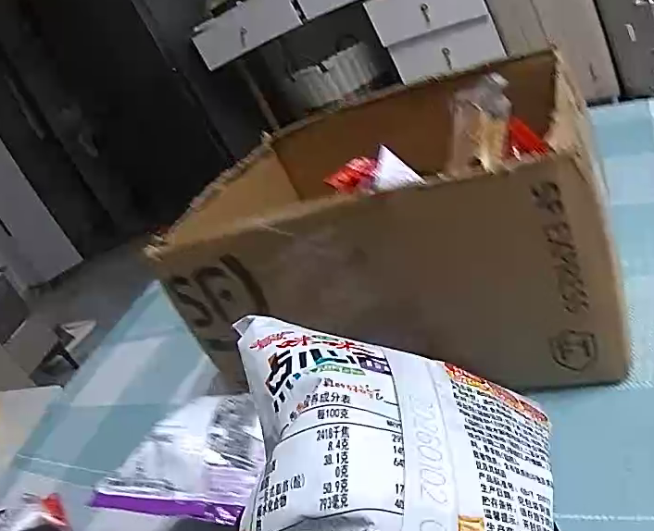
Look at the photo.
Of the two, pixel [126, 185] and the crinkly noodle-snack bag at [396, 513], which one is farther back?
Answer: pixel [126, 185]
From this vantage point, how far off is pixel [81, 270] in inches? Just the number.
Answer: 116.7
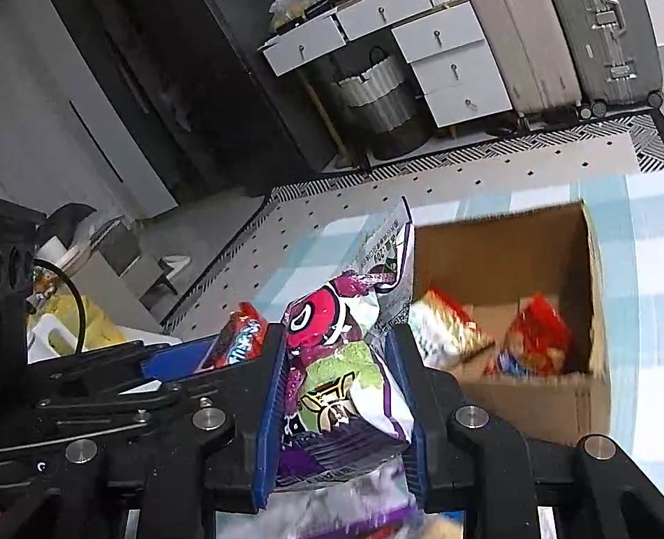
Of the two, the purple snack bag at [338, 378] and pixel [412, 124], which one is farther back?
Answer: pixel [412, 124]
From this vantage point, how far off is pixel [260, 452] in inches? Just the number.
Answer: 2.9
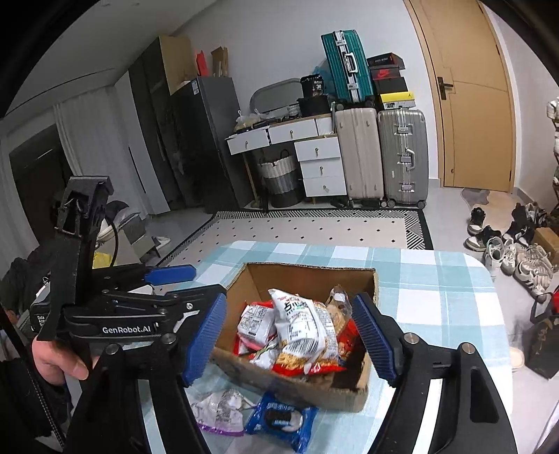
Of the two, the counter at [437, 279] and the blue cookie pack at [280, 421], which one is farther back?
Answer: counter
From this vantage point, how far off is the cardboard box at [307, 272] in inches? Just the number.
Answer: 11.3
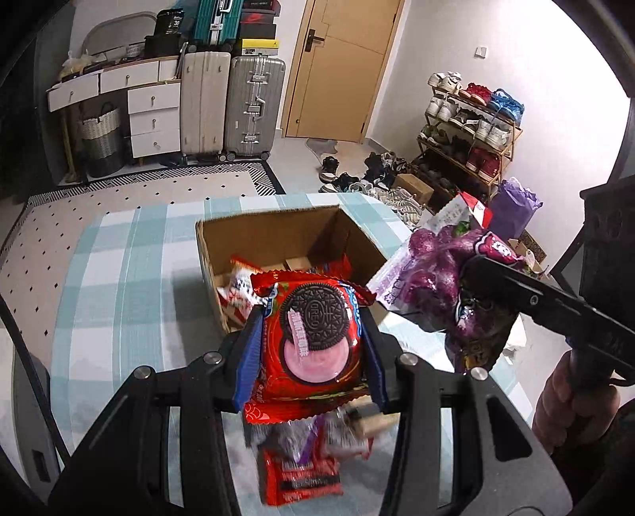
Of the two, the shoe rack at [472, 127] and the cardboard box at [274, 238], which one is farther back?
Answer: shoe rack
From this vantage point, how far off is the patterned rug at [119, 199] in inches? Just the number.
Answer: 41.4
